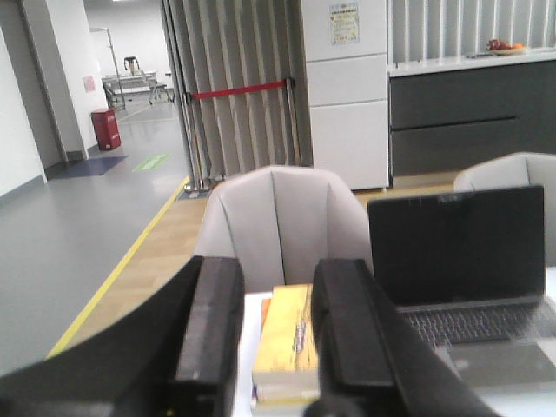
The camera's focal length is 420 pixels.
[INFO] estimated 3D distance, pixel (498,401) to pixel (85,282): 243 centimetres
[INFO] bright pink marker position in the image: Can't see any bright pink marker
[INFO] laptop (x, y): (460,252)
